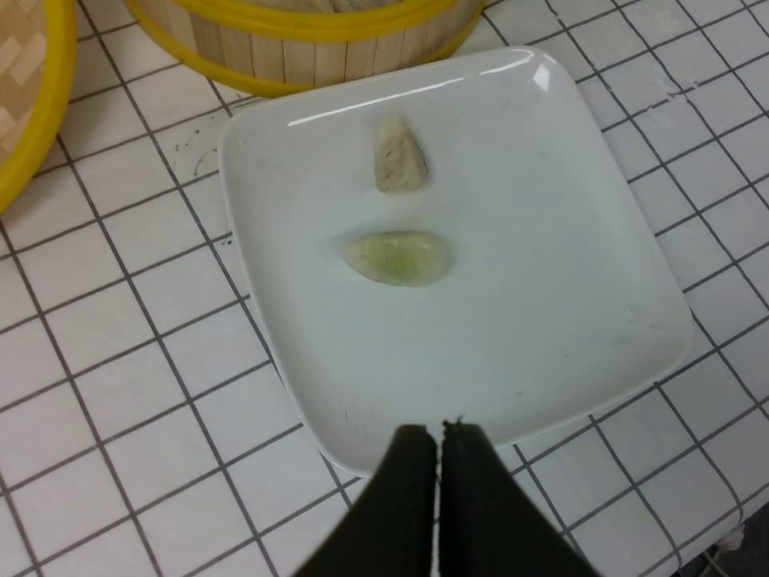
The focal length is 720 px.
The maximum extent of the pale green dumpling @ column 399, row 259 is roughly 59 mm.
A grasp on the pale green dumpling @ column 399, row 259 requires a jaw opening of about 30 mm.
